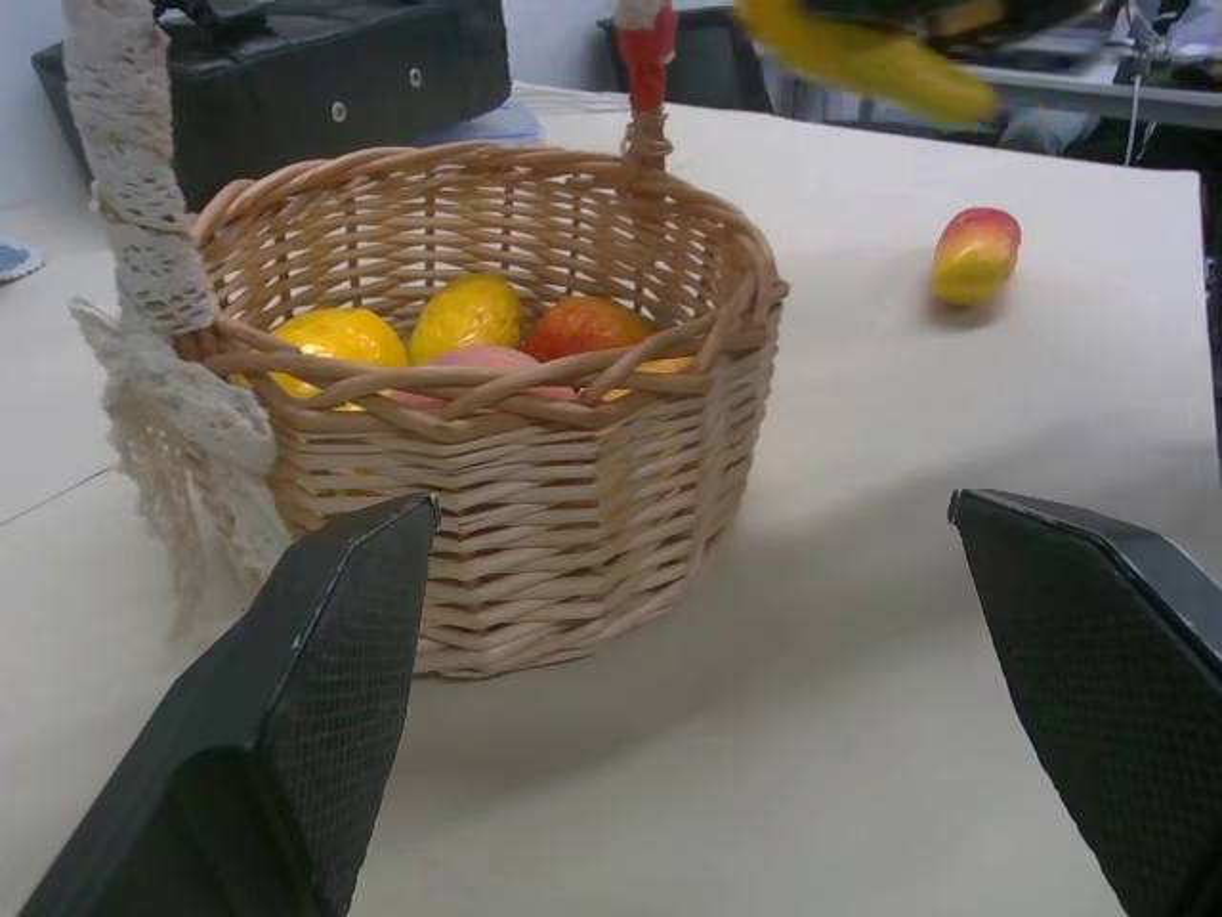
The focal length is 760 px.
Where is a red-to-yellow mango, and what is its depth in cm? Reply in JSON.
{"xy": [978, 255], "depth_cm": 42.3}
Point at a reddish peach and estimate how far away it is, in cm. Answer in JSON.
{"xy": [590, 325], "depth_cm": 31.6}
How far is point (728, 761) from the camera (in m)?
0.209
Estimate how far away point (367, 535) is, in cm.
7.9
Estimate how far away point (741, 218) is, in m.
0.255
